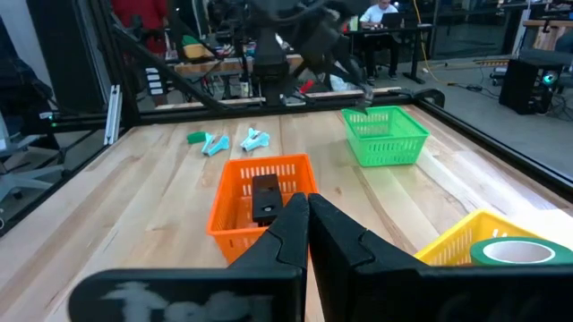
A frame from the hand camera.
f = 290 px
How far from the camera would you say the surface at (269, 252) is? The depth is 0.064 m.
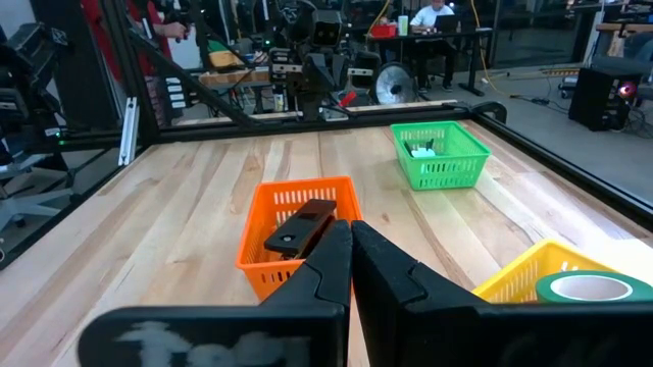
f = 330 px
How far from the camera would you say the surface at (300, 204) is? The depth is 0.391 m.
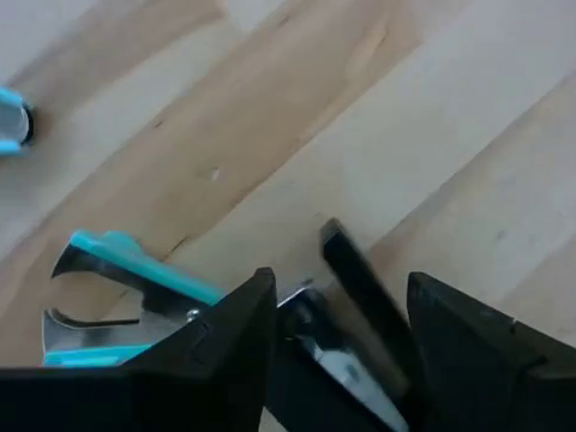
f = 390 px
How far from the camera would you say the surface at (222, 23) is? The depth is 0.152 m.
